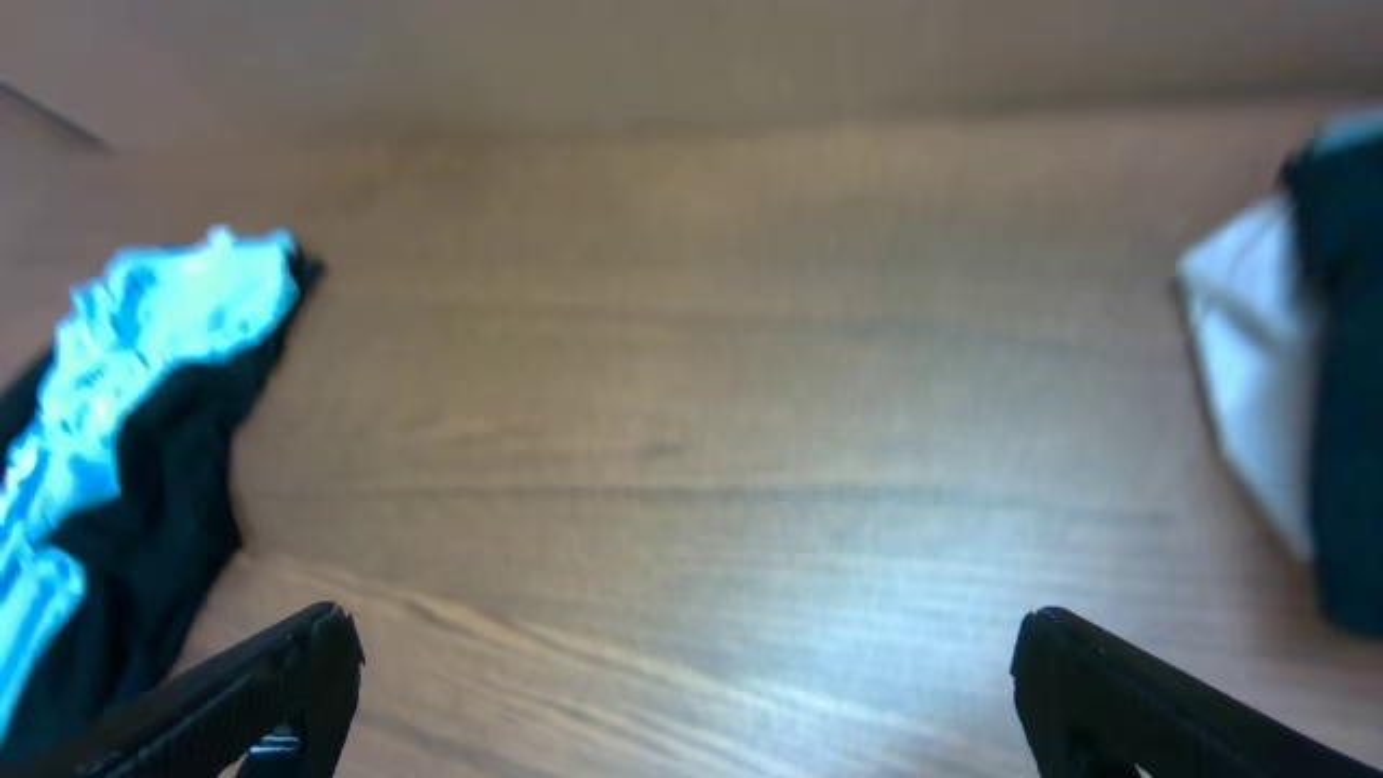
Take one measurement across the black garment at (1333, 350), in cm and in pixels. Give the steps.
Physical size ~ 19.2 cm
Edges: (1333, 152), (1333, 616)
Apparent size = 616 - 152 = 464 px
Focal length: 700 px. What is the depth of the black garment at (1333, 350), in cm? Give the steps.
Depth = focal length * physical size / apparent size = 700 * 19.2 / 464 = 29.0 cm
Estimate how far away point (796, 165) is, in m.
0.488
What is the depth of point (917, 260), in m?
0.432
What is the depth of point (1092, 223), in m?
0.406
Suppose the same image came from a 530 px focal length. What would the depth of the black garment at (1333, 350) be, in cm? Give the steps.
Depth = focal length * physical size / apparent size = 530 * 19.2 / 464 = 21.9 cm
